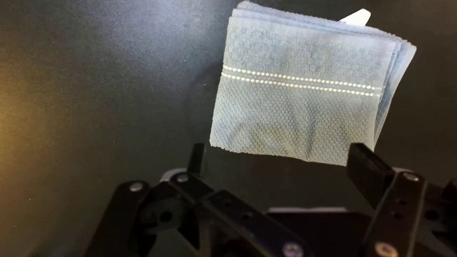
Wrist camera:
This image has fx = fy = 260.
Operator: Wider than 500 millimeters? I mean the towel near (315, 69). Format: JSON
Robot: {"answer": false}
